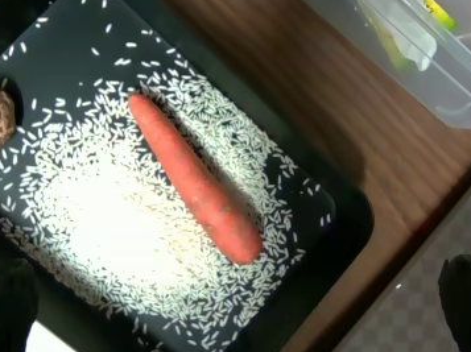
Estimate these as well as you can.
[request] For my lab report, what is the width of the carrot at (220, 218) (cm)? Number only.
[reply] 2.3
